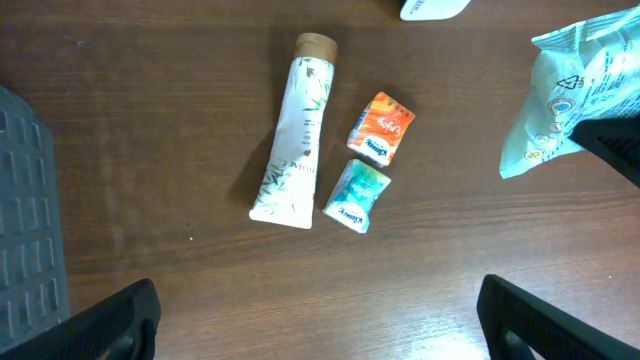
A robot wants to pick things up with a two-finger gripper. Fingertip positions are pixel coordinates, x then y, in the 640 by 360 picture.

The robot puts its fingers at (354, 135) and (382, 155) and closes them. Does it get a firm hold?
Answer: No

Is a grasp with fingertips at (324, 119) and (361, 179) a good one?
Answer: No

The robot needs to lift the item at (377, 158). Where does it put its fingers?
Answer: [[351, 113], [400, 147]]

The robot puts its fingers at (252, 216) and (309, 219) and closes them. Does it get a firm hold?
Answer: No

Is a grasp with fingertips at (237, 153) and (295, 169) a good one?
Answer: No

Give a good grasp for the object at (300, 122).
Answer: [[267, 125], [324, 139]]

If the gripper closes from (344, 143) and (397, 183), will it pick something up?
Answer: No

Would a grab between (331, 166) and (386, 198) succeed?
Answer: Yes

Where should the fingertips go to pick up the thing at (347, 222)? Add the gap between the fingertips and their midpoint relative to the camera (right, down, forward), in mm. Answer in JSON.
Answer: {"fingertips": [[328, 181], [374, 208]], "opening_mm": 67, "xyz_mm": [37, 17, 390]}

